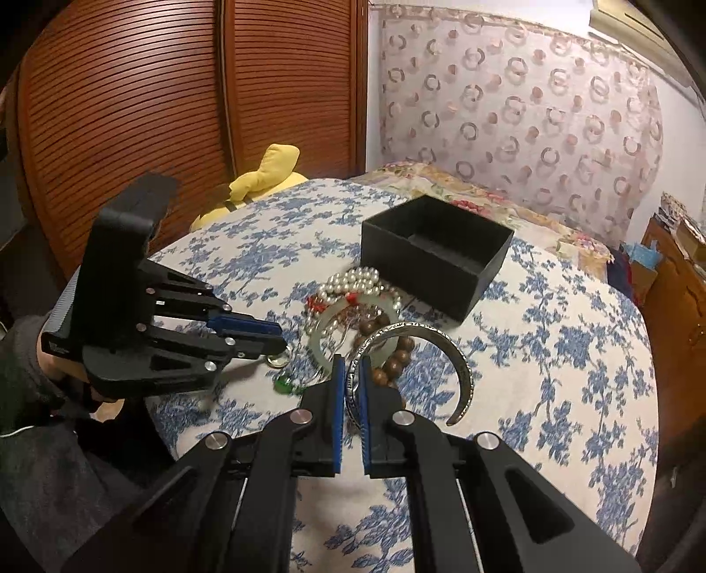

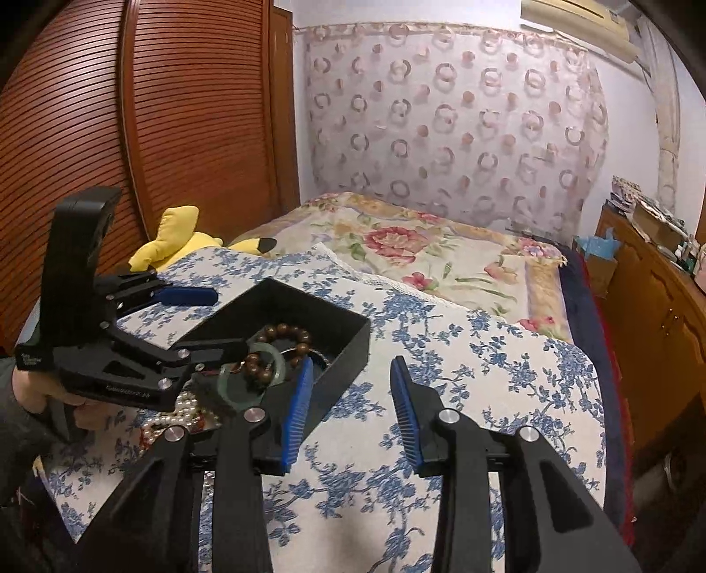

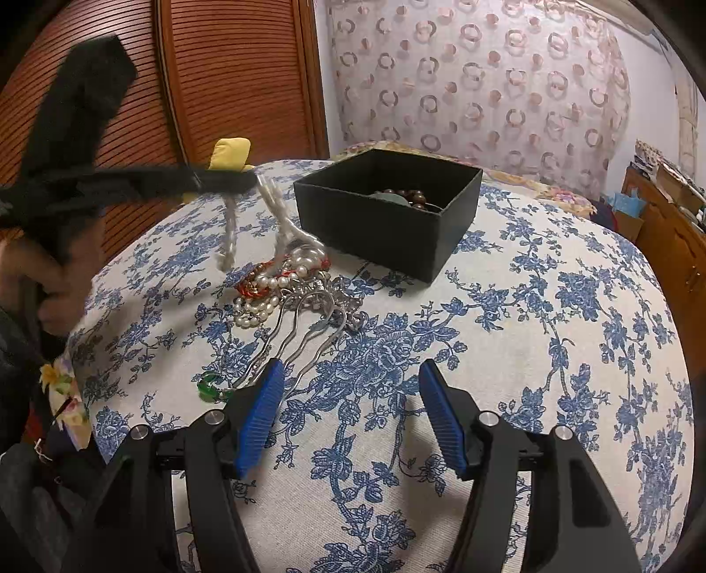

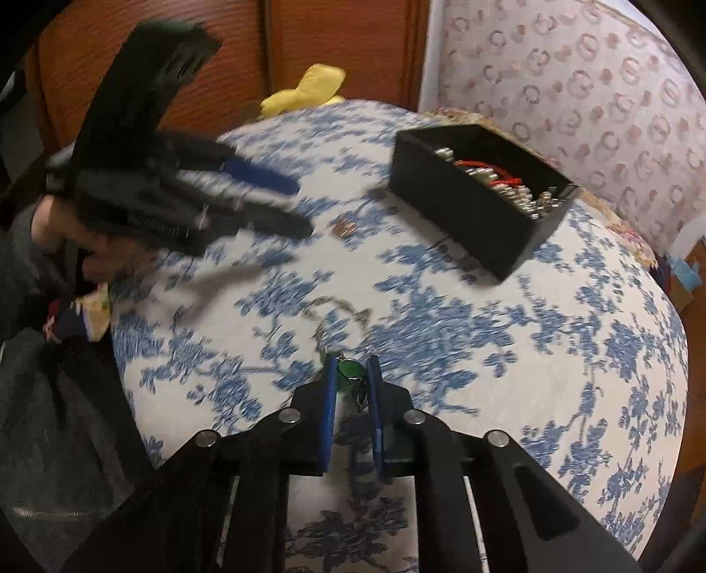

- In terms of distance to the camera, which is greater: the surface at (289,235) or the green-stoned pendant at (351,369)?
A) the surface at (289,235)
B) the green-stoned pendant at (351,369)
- A)
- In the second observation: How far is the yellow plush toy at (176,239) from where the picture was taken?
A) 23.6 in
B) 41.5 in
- A)
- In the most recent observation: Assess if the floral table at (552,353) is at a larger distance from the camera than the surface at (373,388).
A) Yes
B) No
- A)
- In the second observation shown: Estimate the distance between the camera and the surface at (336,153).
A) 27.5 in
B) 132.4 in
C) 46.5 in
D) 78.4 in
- D)
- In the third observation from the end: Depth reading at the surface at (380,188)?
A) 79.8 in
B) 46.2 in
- A)
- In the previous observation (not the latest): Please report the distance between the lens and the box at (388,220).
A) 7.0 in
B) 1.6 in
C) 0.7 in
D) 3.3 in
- A)
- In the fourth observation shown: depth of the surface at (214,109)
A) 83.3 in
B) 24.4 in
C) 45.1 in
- B)
